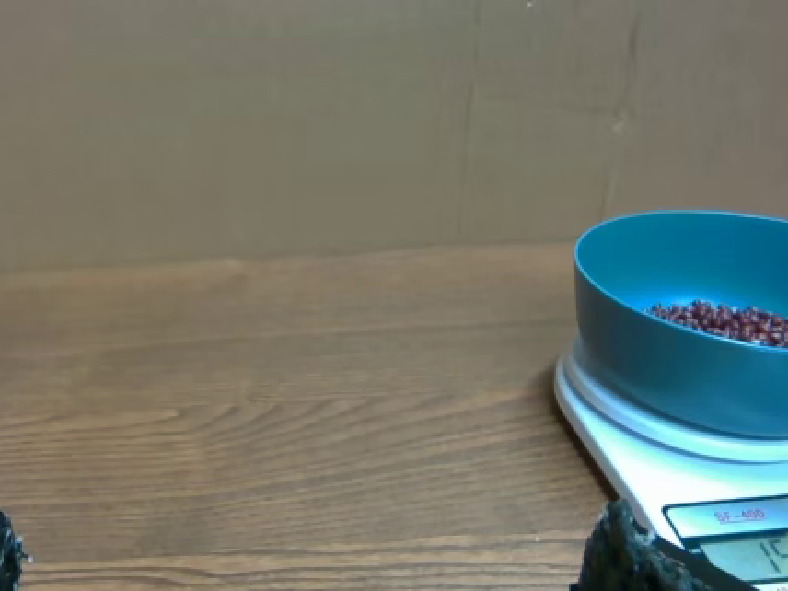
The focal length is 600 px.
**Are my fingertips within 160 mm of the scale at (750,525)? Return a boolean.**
false

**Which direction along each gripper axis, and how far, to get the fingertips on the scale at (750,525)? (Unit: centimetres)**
right: 20.4 cm, then down: 12.8 cm, then forward: 13.7 cm

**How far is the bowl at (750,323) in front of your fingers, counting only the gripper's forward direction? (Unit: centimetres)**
25.0 cm

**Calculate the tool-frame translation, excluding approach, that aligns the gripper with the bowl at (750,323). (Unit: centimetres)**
right: 26.2 cm, then down: 7.8 cm

